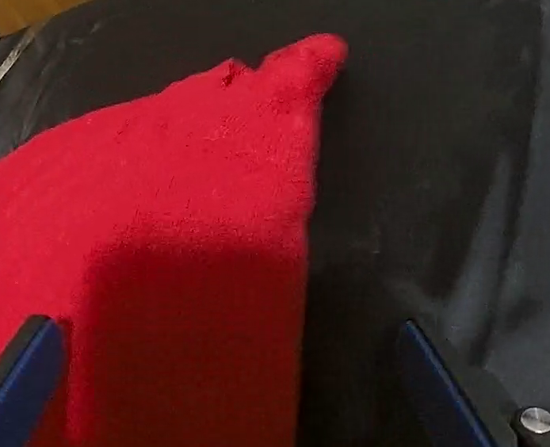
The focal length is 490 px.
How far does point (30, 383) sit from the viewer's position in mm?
97

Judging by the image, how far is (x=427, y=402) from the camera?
0.316 feet

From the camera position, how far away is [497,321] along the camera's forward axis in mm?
124

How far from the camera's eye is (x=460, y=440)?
0.261 feet

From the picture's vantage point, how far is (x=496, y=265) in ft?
0.43

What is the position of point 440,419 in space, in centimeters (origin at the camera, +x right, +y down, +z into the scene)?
(3.4, 4.0, 8.9)

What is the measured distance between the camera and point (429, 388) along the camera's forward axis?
0.10 m

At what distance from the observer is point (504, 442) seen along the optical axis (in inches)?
2.76

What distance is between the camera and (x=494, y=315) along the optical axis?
0.411ft

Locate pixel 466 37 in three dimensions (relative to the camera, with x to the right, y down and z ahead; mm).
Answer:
(80, -73, 177)

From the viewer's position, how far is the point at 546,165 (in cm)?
13.8

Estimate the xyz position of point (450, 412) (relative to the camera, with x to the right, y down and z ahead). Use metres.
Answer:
(0.034, 0.037, 0.085)
